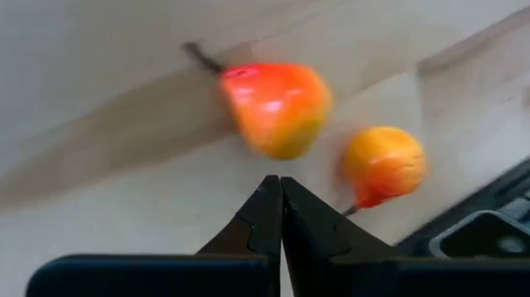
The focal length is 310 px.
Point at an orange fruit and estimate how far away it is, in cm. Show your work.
Pixel: (384, 159)
Edges: (346, 176), (423, 148)
Size in the image = sqrt((423 - 346)^2 + (176 - 148)^2) = 82 px
True size ≈ 3.1 cm
Distance from the camera = focal length * true size / size in the image = 310 * 3.1 / 82 = 11.7 cm
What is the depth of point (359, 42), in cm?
12.0
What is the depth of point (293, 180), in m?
0.101
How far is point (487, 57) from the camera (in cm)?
14.6
